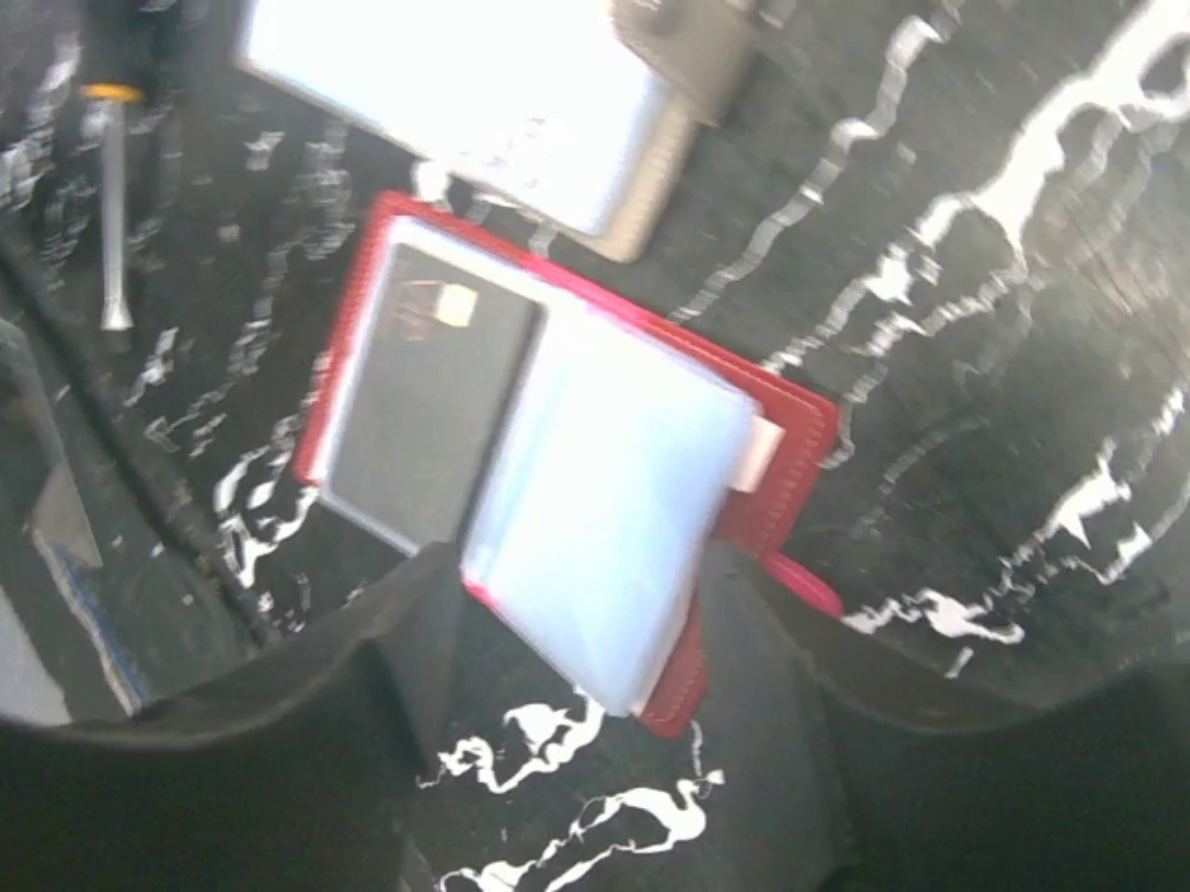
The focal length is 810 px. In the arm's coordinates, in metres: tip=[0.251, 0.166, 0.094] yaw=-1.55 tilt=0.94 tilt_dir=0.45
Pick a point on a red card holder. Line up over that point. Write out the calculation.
Red card holder: pixel (759, 511)
Going straight down, the gripper lands at: (666, 515)
Offset right in the image ≈ 0.020 m
Offset up in the image ≈ 0.000 m
Image right, in the arm's axes = (cos(yaw), sin(yaw)) = (cos(-1.55), sin(-1.55)) = (0.021, -1.000)
Image up, in the arm's axes = (-sin(yaw), cos(yaw)) = (1.000, 0.021)
Move = offset right · image right + offset up · image up = 0.020 · (0.021, -1.000) + 0.000 · (1.000, 0.021) = (0.000, -0.020) m
Goal = tip + move = (0.251, 0.166) + (0.000, -0.020) = (0.251, 0.146) m
Distance to move = √(0.000² + (-0.020)²) = 0.02000 m
Lined up already (within 0.02 m)? 0.02000 ≥ 0.02, so no
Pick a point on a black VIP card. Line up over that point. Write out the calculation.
Black VIP card: pixel (441, 354)
Going straight down, the gripper lands at: (666, 515)
Offset right in the image ≈ -0.074 m
Offset up in the image ≈ 0.043 m
Image right, in the arm's axes = (cos(yaw), sin(yaw)) = (cos(-1.55), sin(-1.55)) = (0.021, -1.000)
Image up, in the arm's axes = (-sin(yaw), cos(yaw)) = (1.000, 0.021)
Move = offset right · image right + offset up · image up = -0.074 · (0.021, -1.000) + 0.043 · (1.000, 0.021) = (0.041, 0.075) m
Goal = tip + move = (0.251, 0.166) + (0.041, 0.075) = (0.292, 0.241) m
Distance to move = √(0.041² + 0.075²) = 0.085 m
Lined up already (within 0.02 m)? 0.085 ≥ 0.02, so no
